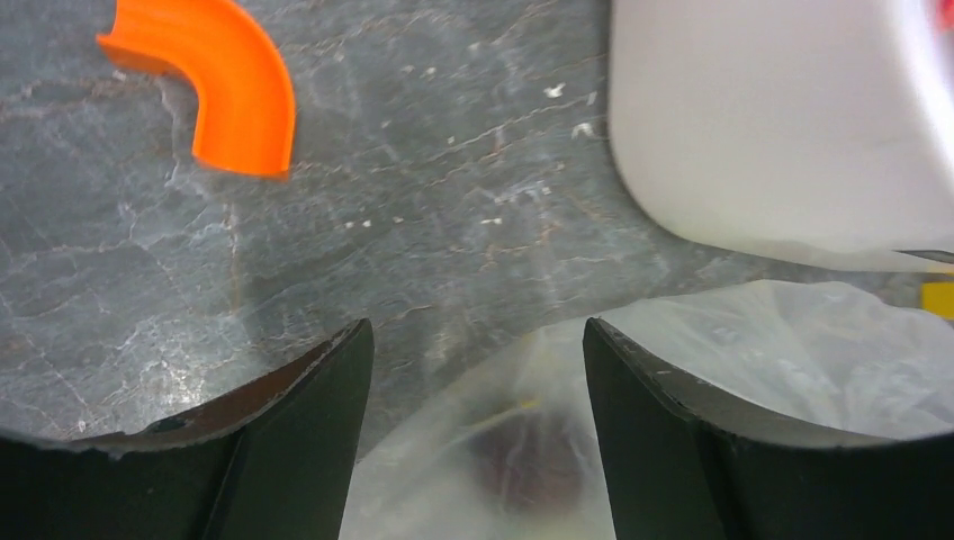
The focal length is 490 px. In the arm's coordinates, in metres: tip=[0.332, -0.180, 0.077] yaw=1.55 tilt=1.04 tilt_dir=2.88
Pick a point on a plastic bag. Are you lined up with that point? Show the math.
Plastic bag: pixel (485, 471)
Spot straight below the gripper: (421, 330)
Gap right in the image ≈ 0.030 m
Gap up in the image ≈ -0.064 m
Image right, in the arm's axes = (cos(yaw), sin(yaw)) = (cos(1.55), sin(1.55)) = (0.021, 1.000)
Image up, in the arm's axes = (-sin(yaw), cos(yaw)) = (-1.000, 0.021)
Move = gap right · image right + gap up · image up = 0.030 · (0.021, 1.000) + (-0.064) · (-1.000, 0.021) = (0.065, 0.029) m
Target = tip + move = (0.332, -0.180) + (0.065, 0.029) = (0.397, -0.151) m
Length of the move = √(0.065² + 0.029²) = 0.071 m
Lined up (within 0.02 m)? 0.071 ≥ 0.02, so no
